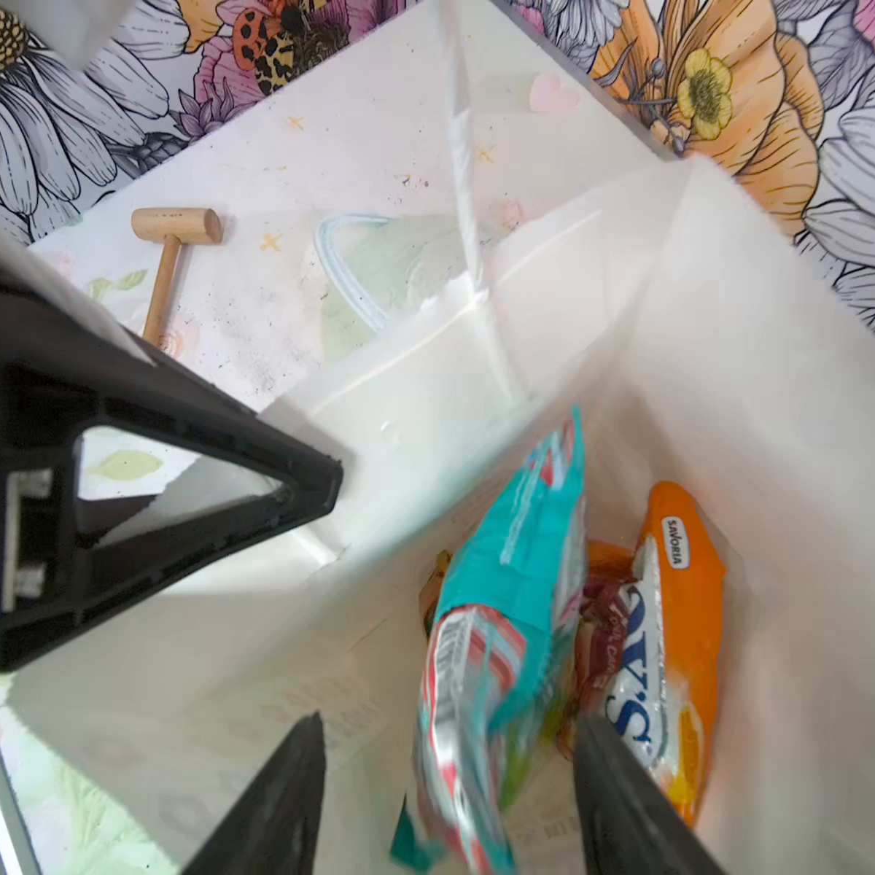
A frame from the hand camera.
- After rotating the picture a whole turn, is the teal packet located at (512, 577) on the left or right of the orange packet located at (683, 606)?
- left
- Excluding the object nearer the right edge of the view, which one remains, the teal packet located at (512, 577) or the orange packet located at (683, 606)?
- the teal packet
